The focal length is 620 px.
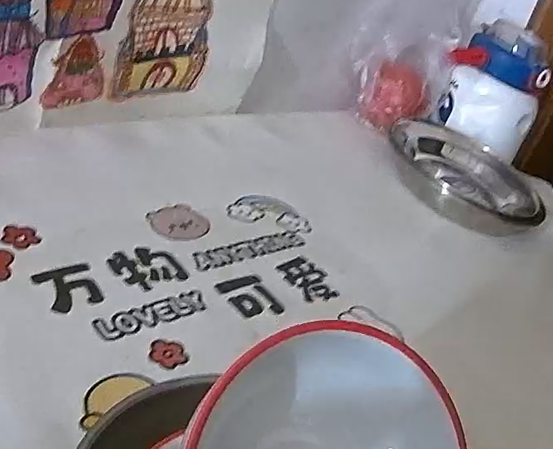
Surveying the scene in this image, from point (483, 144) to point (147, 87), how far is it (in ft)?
1.17

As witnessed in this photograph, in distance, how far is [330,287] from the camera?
385 mm

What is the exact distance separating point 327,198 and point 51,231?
0.22 meters

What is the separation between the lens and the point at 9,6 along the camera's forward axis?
356 mm

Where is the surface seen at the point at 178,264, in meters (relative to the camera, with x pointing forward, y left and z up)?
(0.351, 0.055, -0.022)

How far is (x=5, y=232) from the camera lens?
1.057 ft

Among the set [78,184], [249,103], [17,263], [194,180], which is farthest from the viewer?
[249,103]

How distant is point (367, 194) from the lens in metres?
0.51

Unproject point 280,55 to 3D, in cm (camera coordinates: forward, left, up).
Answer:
(55.8, -0.6, 15.5)

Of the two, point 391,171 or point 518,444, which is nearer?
point 518,444

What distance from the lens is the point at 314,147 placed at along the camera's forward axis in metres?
0.55

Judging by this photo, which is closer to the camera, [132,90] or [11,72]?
[11,72]

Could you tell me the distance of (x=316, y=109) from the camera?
2.071ft

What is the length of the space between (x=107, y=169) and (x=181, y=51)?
127 millimetres

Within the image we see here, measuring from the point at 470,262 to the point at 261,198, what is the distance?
176mm

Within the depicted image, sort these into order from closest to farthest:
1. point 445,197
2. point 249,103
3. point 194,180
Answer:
point 194,180 < point 445,197 < point 249,103

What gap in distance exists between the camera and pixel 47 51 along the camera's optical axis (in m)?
0.40

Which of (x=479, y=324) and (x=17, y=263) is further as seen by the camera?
(x=479, y=324)

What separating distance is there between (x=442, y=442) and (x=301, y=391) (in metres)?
0.04

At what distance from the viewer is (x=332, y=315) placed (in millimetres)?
362

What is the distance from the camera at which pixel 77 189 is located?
0.38m

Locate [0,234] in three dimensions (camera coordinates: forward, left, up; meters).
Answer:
(0.319, 0.150, -0.002)

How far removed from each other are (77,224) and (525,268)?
0.37m
